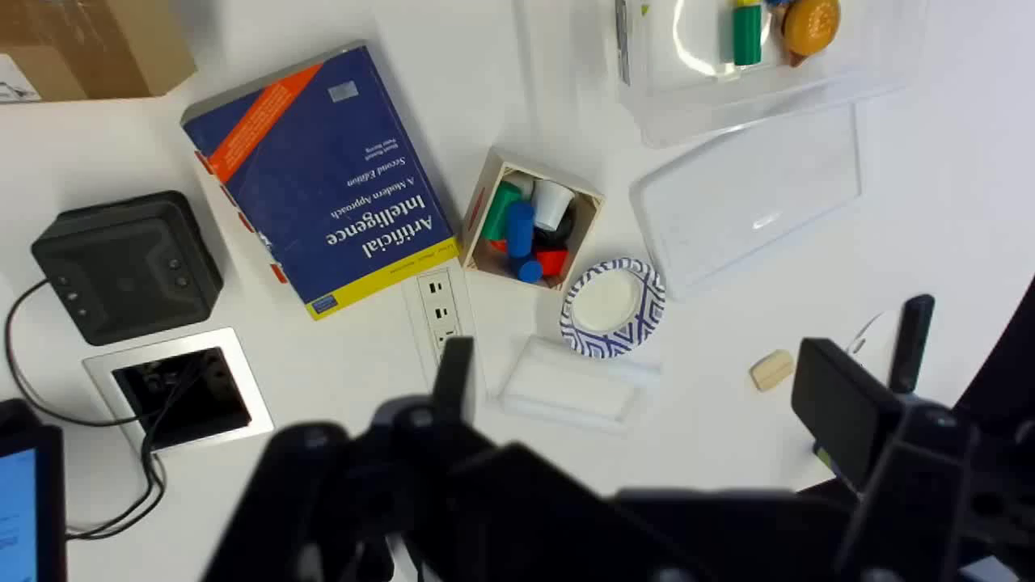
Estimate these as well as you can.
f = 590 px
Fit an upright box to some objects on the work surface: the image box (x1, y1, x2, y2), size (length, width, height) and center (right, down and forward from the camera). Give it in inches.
black square device: [32, 192, 222, 345], [5.2, 4.9, 2.6], [-15.0, -1.2, 23.7] in
cardboard box: [462, 148, 603, 290], [5.8, 5.5, 2.5], [0.3, -3.3, 27.4] in

